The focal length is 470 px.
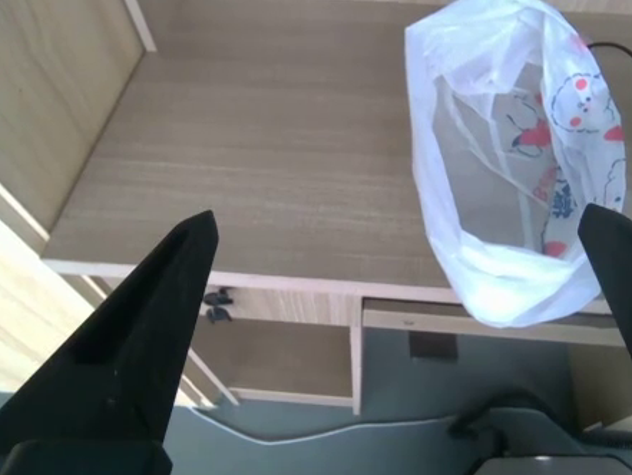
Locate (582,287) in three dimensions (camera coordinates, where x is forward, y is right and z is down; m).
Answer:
(0.378, 0.226, 0.043)

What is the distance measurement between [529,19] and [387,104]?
179mm

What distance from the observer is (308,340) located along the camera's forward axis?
3.362ft

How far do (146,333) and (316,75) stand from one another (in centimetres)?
56.1

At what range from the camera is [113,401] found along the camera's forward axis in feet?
0.27

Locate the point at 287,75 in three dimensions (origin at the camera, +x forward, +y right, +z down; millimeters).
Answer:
(607, -35, -207)

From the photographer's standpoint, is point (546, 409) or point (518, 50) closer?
point (518, 50)

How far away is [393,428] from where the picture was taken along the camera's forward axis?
1033mm

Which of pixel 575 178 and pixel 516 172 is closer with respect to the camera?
pixel 575 178

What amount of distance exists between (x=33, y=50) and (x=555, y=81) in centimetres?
52.5

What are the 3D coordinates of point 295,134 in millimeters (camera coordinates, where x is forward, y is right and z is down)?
(547, -22, -119)

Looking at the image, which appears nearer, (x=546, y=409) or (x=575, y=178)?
(x=575, y=178)

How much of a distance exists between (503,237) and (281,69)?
0.35 metres

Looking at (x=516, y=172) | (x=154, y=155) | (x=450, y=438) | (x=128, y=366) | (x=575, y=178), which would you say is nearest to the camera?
(x=128, y=366)

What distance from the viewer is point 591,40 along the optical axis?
625 millimetres

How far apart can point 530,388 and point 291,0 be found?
956mm

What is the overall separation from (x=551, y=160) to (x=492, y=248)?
226 mm

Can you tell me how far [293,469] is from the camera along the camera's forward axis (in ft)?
3.29

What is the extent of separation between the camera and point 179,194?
0.51 metres

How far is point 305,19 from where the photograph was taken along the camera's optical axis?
67.4 cm

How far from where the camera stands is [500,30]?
1.645 feet

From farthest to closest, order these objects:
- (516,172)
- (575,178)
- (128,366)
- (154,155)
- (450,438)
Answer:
(450,438) > (154,155) > (516,172) > (575,178) > (128,366)

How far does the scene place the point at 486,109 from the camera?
0.55 m
